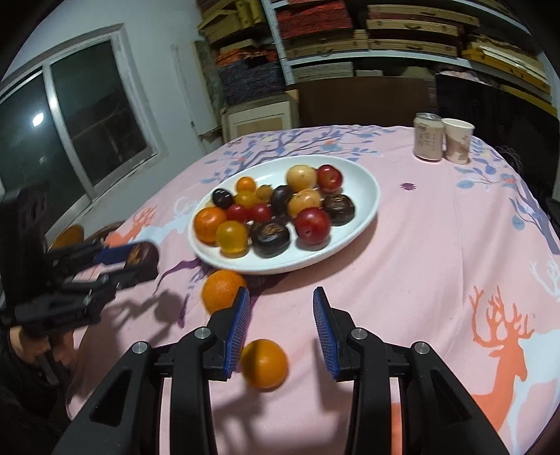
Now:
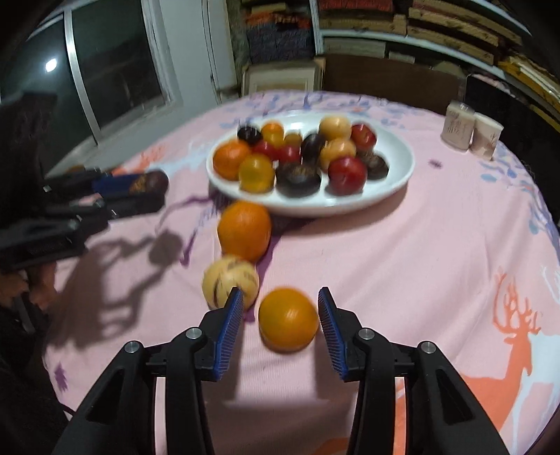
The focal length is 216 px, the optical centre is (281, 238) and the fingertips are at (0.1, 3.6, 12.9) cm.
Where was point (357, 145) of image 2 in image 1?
[323, 190]
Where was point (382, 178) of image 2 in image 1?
[350, 218]
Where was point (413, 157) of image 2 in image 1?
[379, 189]
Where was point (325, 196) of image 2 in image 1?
[296, 248]
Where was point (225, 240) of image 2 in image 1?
[208, 306]
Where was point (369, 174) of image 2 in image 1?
[335, 219]
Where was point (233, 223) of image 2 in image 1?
[212, 291]
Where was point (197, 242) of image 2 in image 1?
[189, 305]
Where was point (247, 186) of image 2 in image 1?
[224, 251]
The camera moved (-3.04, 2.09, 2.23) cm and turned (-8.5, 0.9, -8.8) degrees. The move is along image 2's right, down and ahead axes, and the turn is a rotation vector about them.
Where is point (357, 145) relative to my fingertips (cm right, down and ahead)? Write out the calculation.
Match in image 1: (323, 190)
Lens distortion: too large to triangulate
Depth by eye ~ 24.6 cm
Right of the camera ~ 9.7 cm
Down from the camera ~ -11.9 cm
From the fingertips = (right, down, depth) - fingertips = (9.7, -11.9, 24.6) - (0.1, 3.6, 12.9) = (9.6, -15.5, 11.7) cm
Between the fingers? no
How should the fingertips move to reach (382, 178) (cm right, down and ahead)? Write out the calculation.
Match in image 1: (350, 218)
Lens distortion: too large to triangulate
Depth by eye ~ 21.4 cm
Right of the camera ~ 11.2 cm
Down from the camera ~ -6.6 cm
From the fingertips = (right, down, depth) - fingertips = (11.2, -6.6, 21.4) - (0.1, 3.6, 12.9) = (11.1, -10.2, 8.5) cm
Between the fingers? no
